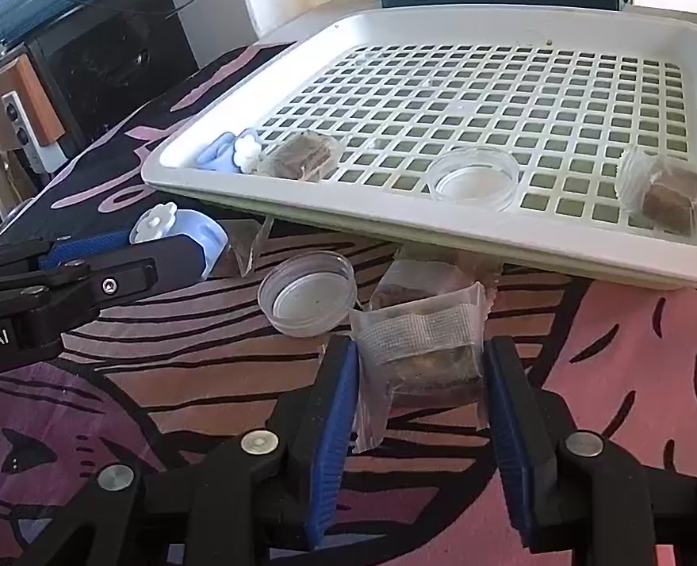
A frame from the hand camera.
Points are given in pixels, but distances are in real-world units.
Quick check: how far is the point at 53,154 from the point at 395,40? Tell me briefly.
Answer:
About 39.7 centimetres.
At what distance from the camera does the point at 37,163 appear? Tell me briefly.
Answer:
Depth: 47.9 centimetres.
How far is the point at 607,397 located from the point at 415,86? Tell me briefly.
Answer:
Looks like 24.1 centimetres.
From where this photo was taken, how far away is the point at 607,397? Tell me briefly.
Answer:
14.0 centimetres, roughly.
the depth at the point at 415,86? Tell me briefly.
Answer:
Estimated at 30.5 centimetres.
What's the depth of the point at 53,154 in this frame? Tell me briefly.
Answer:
The depth is 47.0 centimetres.
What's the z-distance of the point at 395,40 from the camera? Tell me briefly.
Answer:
Estimated at 36.9 centimetres.
